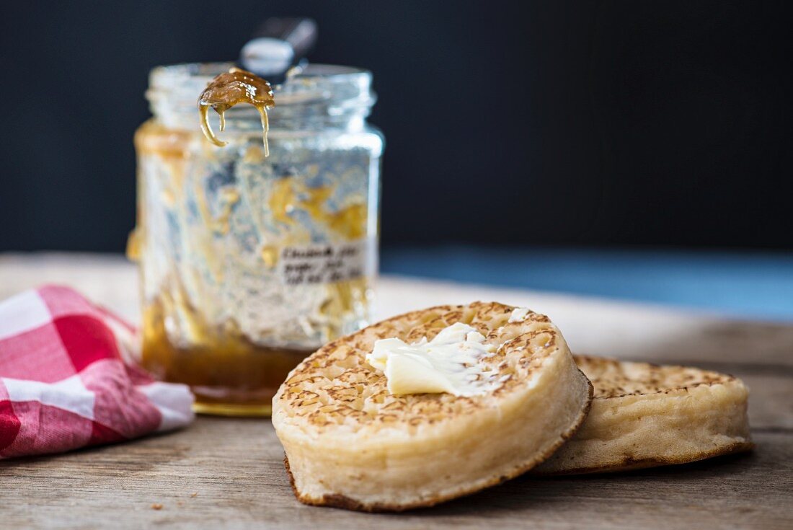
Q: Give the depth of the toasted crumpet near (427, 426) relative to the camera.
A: Roughly 37.9 centimeters.
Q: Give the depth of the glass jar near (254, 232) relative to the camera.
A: Roughly 48.0 centimeters.
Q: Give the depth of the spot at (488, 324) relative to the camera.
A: Roughly 42.8 centimeters.
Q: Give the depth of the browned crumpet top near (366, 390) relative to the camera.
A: Roughly 40.9 centimeters.
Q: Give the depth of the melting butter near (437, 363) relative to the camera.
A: Roughly 40.4 centimeters.
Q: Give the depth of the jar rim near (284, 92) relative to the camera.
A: Roughly 47.7 centimeters.
